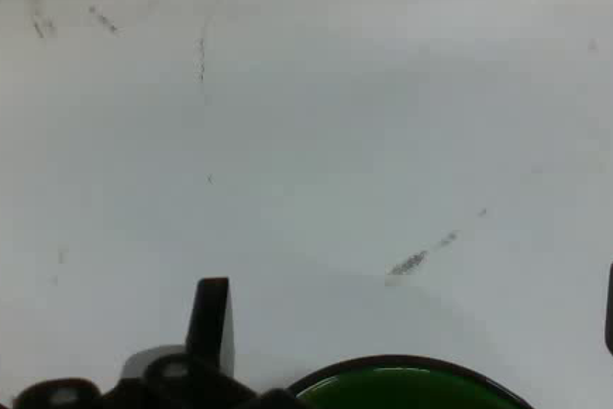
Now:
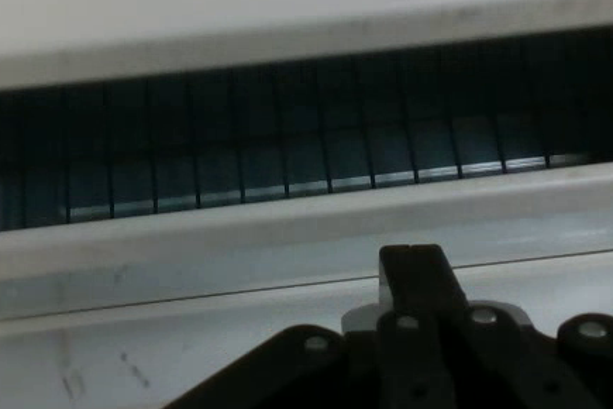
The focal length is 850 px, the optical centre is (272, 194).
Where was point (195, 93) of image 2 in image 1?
out of view
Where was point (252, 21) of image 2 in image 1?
out of view
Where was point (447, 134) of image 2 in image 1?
out of view
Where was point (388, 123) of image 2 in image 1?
out of view
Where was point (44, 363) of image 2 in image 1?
[17, 12]
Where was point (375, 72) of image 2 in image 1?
out of view
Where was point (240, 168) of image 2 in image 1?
out of view
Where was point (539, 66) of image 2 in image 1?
out of view
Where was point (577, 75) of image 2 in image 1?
out of view
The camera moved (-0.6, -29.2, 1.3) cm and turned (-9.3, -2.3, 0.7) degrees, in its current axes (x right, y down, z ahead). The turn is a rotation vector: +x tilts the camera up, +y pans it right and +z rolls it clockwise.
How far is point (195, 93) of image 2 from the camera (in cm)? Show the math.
Match in image 1: out of view, so can't triangulate
Depth ≈ 52.0 cm
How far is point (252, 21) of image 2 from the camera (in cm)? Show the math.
Match in image 1: out of view, so can't triangulate
Depth ≈ 19.1 cm
